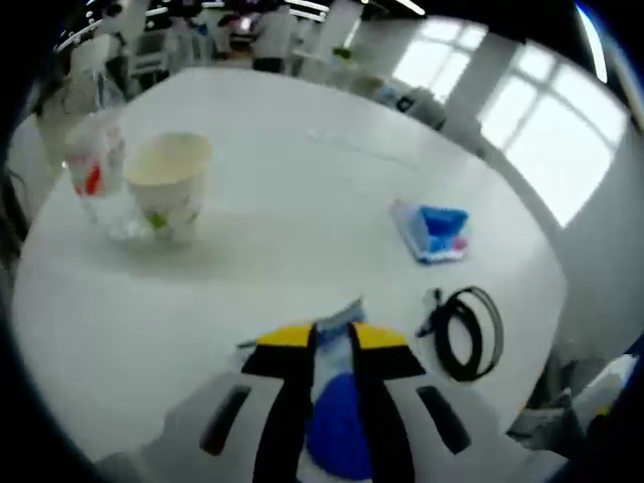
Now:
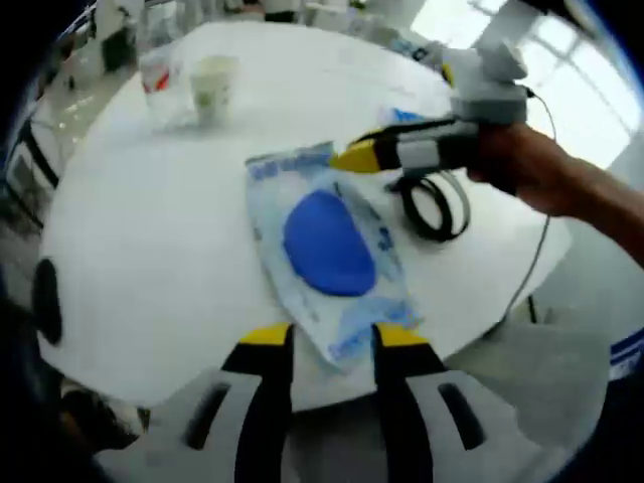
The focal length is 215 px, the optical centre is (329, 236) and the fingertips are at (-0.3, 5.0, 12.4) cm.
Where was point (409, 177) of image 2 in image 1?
[441, 307]
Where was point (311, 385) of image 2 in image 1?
out of view
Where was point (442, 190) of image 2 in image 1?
[474, 313]
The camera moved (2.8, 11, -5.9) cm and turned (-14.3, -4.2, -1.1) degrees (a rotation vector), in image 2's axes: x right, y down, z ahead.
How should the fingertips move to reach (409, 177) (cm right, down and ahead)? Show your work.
Same point in image 1: (441, 307)
Lens distortion: too large to triangulate
Depth by eye ≈ 25.5 cm
Right of the camera ≈ 10.2 cm
Down from the camera ≈ -7.6 cm
Offset = (right, down, depth) − fingertips = (10.2, -7.6, 25.5) − (-0.3, 5.0, 12.4) = (10.5, -12.6, 13.1) cm
Would closing now pinch that exact spot? no
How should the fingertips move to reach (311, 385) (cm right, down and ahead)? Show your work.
Same point in image 1: out of view, so can't triangulate
Depth by eye ≈ 13.9 cm
Right of the camera ≈ -1.4 cm
Down from the camera ≈ 11.8 cm
Offset = (right, down, depth) − fingertips = (-1.4, 11.8, 13.9) − (-0.3, 5.0, 12.4) = (-1.1, 6.8, 1.5) cm
Would closing now pinch that exact spot? no
